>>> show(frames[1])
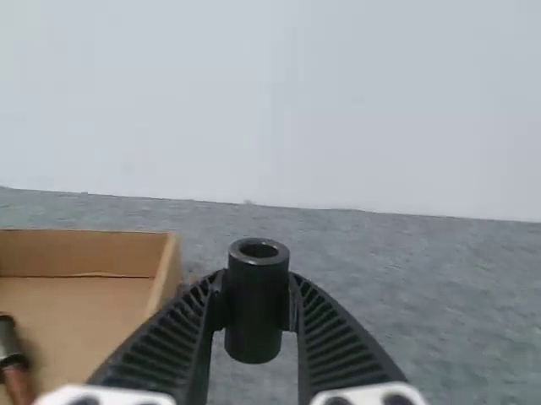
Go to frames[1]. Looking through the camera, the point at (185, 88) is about 0.403 m away.
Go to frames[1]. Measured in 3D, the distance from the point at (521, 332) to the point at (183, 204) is 0.337 m.
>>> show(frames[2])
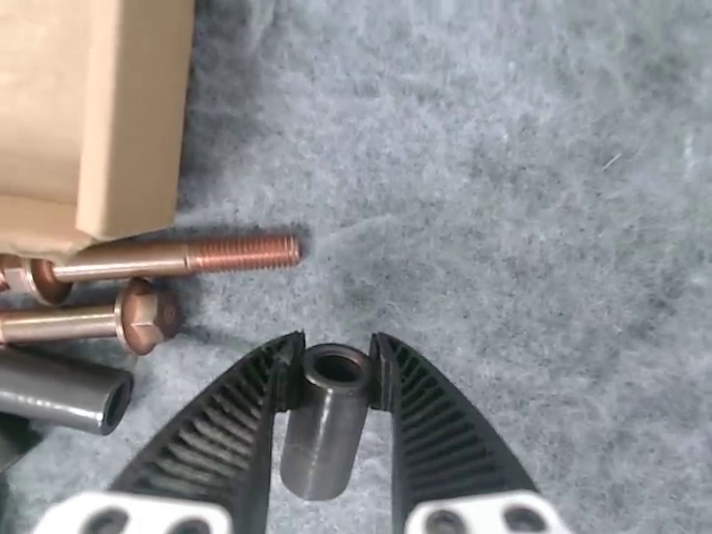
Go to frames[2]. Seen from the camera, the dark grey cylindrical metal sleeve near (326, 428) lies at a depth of 0.116 m.
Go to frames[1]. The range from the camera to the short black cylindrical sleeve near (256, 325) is 0.113 m.
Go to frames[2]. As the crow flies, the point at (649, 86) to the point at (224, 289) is 0.130 m.
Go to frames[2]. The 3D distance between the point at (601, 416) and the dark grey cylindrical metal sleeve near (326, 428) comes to 0.082 m.
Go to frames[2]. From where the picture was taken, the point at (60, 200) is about 0.142 m away.
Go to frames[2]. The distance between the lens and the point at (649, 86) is 0.134 m.
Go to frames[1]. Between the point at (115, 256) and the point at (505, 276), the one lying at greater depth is the point at (505, 276).
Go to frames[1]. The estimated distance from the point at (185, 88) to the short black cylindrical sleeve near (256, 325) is 0.343 m.
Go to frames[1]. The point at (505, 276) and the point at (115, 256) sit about 0.324 m from each other.
